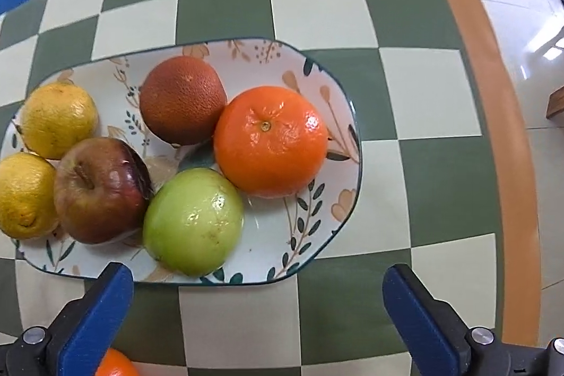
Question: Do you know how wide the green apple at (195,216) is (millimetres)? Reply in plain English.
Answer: For the green apple at (195,216), the width is 48 mm.

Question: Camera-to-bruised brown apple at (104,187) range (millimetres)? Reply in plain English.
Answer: From the viewpoint of this photo, the bruised brown apple at (104,187) is 159 mm away.

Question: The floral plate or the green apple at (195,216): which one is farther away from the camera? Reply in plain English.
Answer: Seen from the camera, of the floral plate and the green apple at (195,216) the further one is the floral plate.

